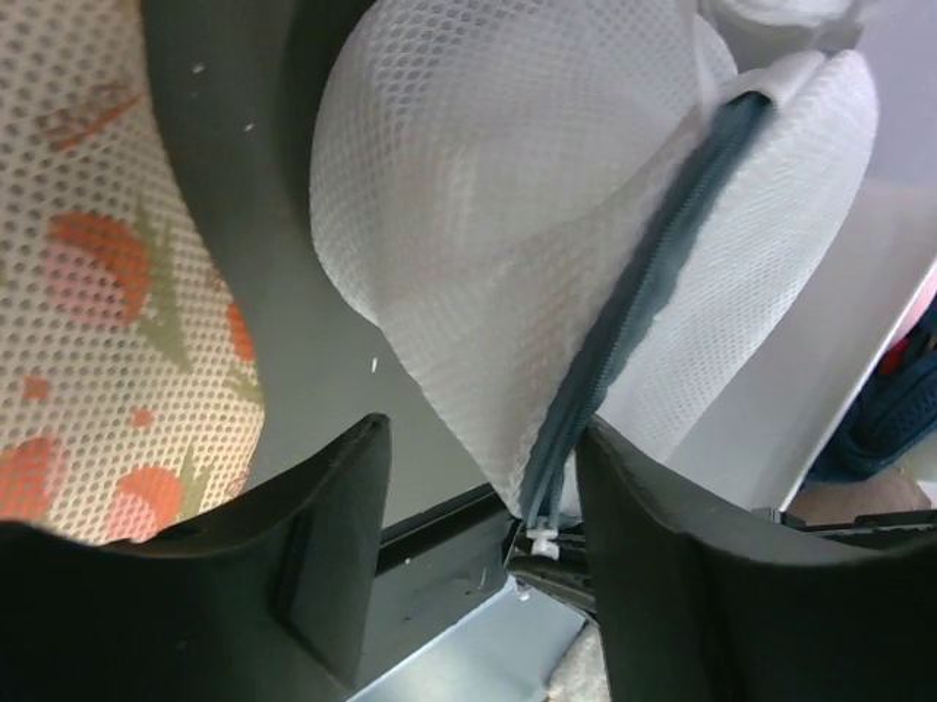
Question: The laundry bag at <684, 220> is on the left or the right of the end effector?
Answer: right

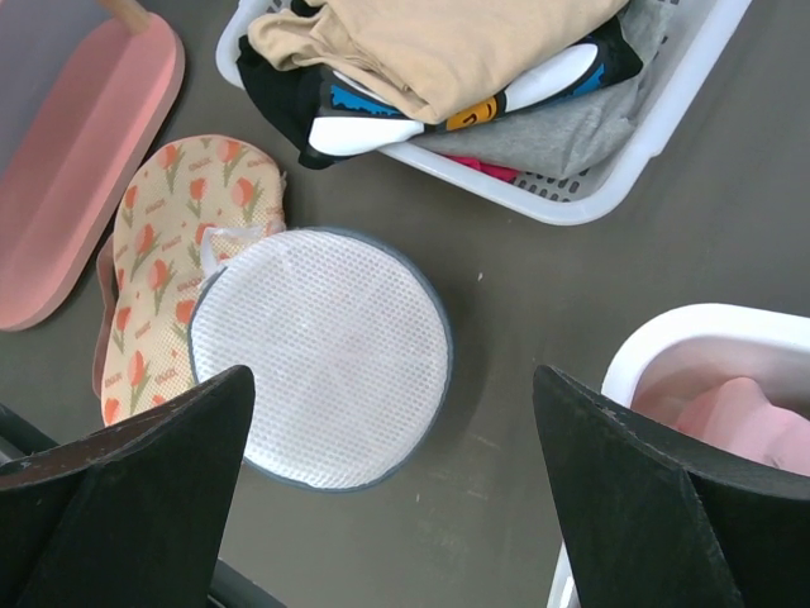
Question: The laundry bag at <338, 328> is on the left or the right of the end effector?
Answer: left

